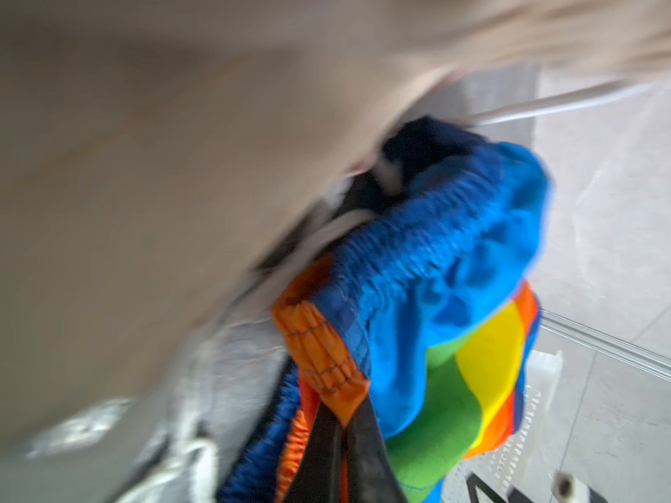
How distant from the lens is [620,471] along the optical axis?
1.946ft

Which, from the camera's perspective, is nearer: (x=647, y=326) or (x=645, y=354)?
(x=647, y=326)

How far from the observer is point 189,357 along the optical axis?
9.2 cm

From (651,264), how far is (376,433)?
23.88 inches

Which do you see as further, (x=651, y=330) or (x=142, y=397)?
(x=651, y=330)

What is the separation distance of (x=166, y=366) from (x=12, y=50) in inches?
2.96

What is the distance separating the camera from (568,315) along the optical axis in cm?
69.9

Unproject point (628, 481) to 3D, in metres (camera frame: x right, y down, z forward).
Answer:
(0.611, 0.450, 0.582)

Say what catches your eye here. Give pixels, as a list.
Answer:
- beige shorts (118, 174)
- rainbow shorts (445, 283)

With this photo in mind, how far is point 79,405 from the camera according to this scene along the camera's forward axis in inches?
2.94

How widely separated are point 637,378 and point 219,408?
37.13 inches

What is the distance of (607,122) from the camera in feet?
1.001

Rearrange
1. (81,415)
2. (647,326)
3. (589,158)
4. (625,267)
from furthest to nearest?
(647,326) → (625,267) → (589,158) → (81,415)

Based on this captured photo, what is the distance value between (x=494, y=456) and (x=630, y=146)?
1.564 feet

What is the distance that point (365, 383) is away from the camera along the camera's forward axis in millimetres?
82

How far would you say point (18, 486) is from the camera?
0.231 ft

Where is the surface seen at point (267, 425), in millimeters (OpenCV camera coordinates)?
(-29, 70, 125)

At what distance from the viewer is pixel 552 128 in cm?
34.3
